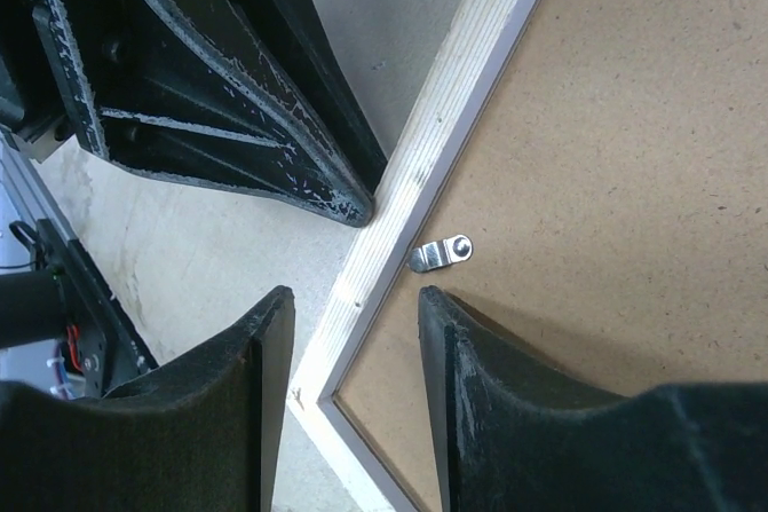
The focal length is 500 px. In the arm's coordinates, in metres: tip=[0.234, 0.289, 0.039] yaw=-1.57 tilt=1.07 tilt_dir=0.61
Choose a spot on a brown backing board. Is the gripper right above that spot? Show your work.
Brown backing board: at (640, 197)
Where the gripper would land: (392, 289)
Gap right in the picture ≈ 0.069 m
Gap up in the picture ≈ 0.030 m
Picture right, in the arm's axes = (cos(yaw), sin(yaw)) = (cos(-1.57), sin(-1.57)) = (0.001, -1.000)
Picture up, in the arm's axes = (-sin(yaw), cos(yaw)) = (1.000, 0.001)
Move = gap right × picture right + gap up × picture up = 0.069 × (0.001, -1.000) + 0.030 × (1.000, 0.001) = (0.030, -0.069) m
New position = tip + move = (0.234, 0.289) + (0.030, -0.069) = (0.264, 0.220) m
Distance to move = √(0.030² + (-0.069)²) = 0.075 m
Lined up (within 0.02 m)? 0.075 ≥ 0.02, so no
